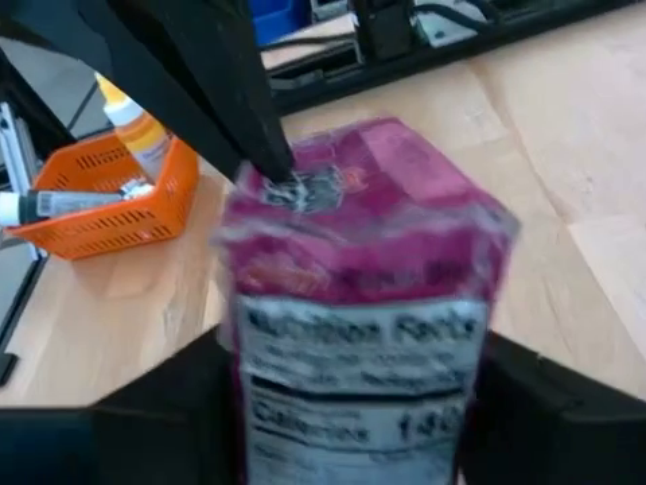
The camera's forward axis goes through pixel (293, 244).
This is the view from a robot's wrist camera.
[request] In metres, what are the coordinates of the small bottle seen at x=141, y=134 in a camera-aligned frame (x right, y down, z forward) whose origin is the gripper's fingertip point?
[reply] -0.137, -0.109, 0.248
